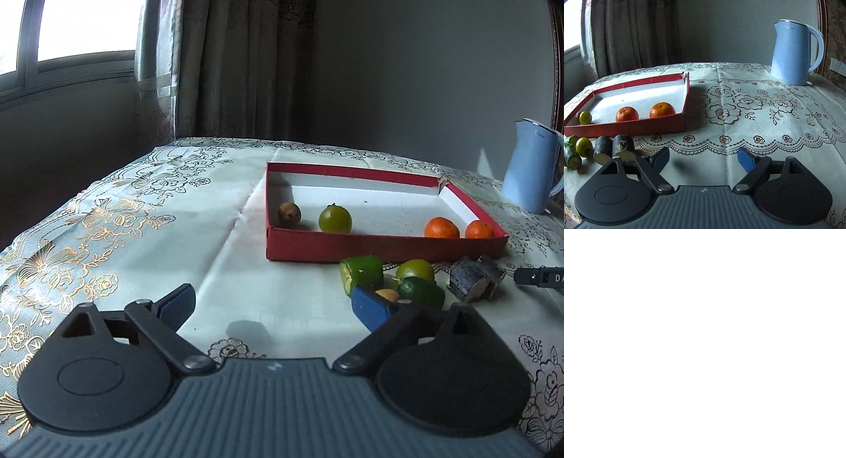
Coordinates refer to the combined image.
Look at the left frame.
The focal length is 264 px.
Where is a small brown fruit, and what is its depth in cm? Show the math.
Position in the image: (289, 215)
Edges: (277, 215), (300, 215)
Span in pixels = 300 - 277 = 23 px
Actual span: about 2.4 cm
Depth = focal length * actual span / span in pixels = 264 * 2.4 / 23 = 27.5 cm
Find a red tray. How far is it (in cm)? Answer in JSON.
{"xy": [353, 247], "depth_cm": 22.6}
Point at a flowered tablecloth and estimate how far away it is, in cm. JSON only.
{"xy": [123, 229], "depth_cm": 26.4}
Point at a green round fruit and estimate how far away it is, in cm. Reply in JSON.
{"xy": [335, 219], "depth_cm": 25.5}
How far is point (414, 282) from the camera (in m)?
0.17
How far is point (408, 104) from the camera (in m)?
1.04
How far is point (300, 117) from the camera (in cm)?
129.0
